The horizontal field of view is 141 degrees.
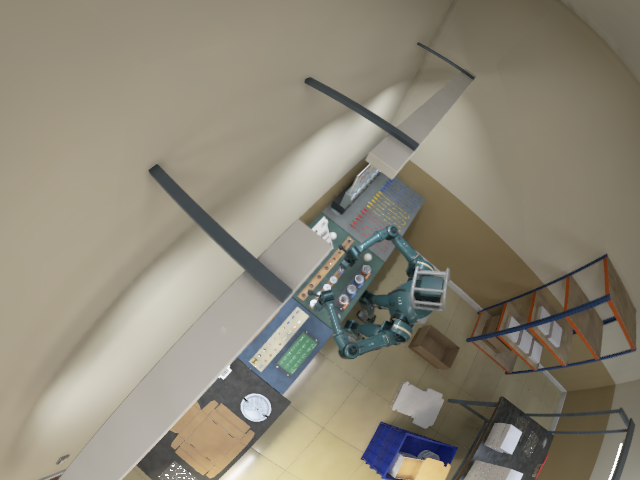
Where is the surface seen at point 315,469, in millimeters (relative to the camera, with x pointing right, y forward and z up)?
(-41, 1735, -2102)

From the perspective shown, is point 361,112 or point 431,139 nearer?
point 361,112

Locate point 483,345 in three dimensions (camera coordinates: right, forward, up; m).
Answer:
(1.916, 2.463, -1.236)

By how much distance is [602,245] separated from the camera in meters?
1.18

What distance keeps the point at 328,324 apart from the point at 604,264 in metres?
2.26

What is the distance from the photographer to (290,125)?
0.78 meters

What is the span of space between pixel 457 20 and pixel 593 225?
1747mm

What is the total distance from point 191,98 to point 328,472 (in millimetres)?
2783

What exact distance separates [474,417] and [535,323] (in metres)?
1.41

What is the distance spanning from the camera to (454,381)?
232.5 cm

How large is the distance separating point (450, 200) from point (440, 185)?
0.17 m

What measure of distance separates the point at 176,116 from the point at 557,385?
16.874ft

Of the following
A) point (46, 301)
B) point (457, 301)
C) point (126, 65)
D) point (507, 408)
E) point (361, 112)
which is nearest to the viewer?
point (126, 65)

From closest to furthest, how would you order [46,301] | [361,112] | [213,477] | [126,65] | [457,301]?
[126,65], [46,301], [361,112], [213,477], [457,301]

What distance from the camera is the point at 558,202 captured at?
1.34 m

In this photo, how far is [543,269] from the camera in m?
1.76

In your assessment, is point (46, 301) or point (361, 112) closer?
point (46, 301)

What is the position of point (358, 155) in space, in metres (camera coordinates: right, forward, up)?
(0.276, 1.788, 0.606)

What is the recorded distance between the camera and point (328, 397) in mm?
2084

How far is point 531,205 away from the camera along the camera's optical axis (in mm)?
1539

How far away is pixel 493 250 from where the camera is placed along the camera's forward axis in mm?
2076

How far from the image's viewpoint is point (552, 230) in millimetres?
1504

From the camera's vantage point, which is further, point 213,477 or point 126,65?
point 213,477
